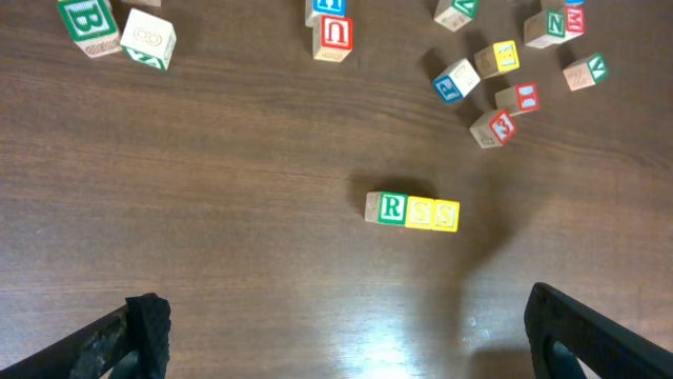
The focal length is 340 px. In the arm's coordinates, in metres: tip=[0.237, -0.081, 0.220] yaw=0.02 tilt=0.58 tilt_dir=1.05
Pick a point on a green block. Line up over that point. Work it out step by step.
Green block: pixel (393, 200)
Going straight down, the gripper lands at: (256, 233)
Error right in the picture: about 0.126 m
Error up in the picture: about 0.031 m
Picture right, in the arm's axes = (cos(yaw), sin(yaw)) = (cos(0.02), sin(0.02)) = (1.000, 0.020)
Picture up, in the arm's axes = (-sin(yaw), cos(yaw)) = (-0.020, 1.000)
Move = error right * picture right + error up * picture up = 0.126 * (1.000, 0.020) + 0.031 * (-0.020, 1.000) = (0.125, 0.034) m
Goal = tip + move = (0.237, -0.081) + (0.125, 0.034) = (0.362, -0.047) m
Length of the move = sqrt(0.125^2 + 0.034^2) = 0.130 m
Lined up already (within 0.02 m)? 0.130 >= 0.02, so no
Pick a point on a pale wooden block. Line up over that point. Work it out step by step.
Pale wooden block: pixel (332, 27)
Going straight down, the gripper lands at: (256, 233)
Error right in the picture: about 0.062 m
Error up in the picture: about 0.187 m
Picture right, in the arm's axes = (cos(yaw), sin(yaw)) = (cos(0.02), sin(0.02)) = (1.000, 0.020)
Picture up, in the arm's axes = (-sin(yaw), cos(yaw)) = (-0.020, 1.000)
Move = error right * picture right + error up * picture up = 0.062 * (1.000, 0.020) + 0.187 * (-0.020, 1.000) = (0.058, 0.188) m
Goal = tip + move = (0.237, -0.081) + (0.058, 0.188) = (0.295, 0.107) m
Length of the move = sqrt(0.058^2 + 0.188^2) = 0.197 m
Lined up already (within 0.02 m)? 0.197 >= 0.02, so no
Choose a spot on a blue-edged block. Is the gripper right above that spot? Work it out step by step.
Blue-edged block: pixel (445, 87)
Going straight down, the gripper lands at: (256, 233)
Error right in the picture: about 0.195 m
Error up in the picture: about 0.152 m
Picture right, in the arm's axes = (cos(yaw), sin(yaw)) = (cos(0.02), sin(0.02)) = (1.000, 0.020)
Picture up, in the arm's axes = (-sin(yaw), cos(yaw)) = (-0.020, 1.000)
Move = error right * picture right + error up * picture up = 0.195 * (1.000, 0.020) + 0.152 * (-0.020, 1.000) = (0.192, 0.156) m
Goal = tip + move = (0.237, -0.081) + (0.192, 0.156) = (0.429, 0.075) m
Length of the move = sqrt(0.192^2 + 0.156^2) = 0.247 m
Lined up (within 0.02 m)? 0.247 >= 0.02, so no
